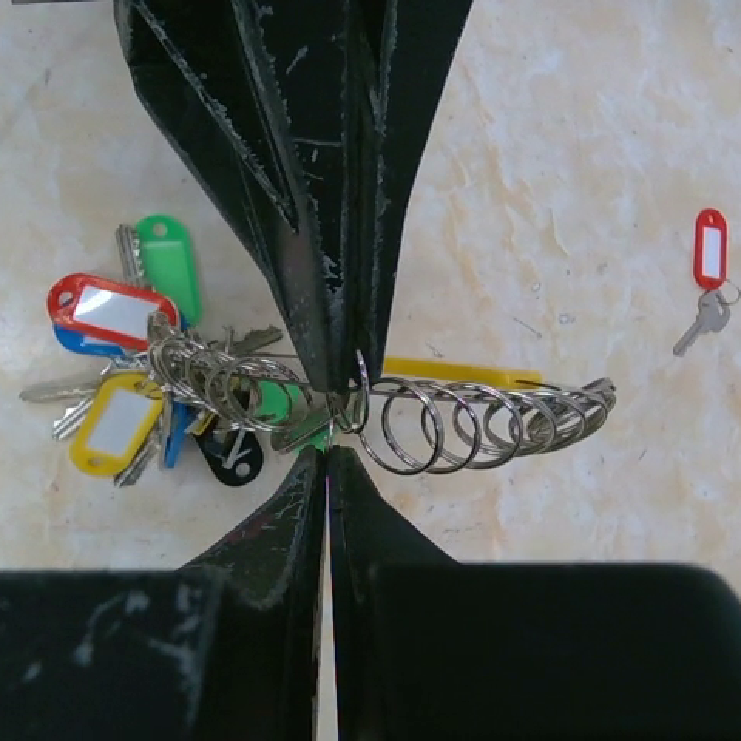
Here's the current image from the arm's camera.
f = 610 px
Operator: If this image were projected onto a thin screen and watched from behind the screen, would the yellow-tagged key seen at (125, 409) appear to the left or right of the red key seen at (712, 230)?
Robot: Right
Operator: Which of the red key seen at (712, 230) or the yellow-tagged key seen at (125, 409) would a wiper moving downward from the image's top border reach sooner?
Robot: The red key
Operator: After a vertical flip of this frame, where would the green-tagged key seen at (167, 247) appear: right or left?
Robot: Left
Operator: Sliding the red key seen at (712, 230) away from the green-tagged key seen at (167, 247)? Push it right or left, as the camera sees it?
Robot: Right
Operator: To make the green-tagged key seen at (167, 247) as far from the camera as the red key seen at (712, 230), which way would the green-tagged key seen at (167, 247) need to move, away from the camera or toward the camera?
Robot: Away from the camera
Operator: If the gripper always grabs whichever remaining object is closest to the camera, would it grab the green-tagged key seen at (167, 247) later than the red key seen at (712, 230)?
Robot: No
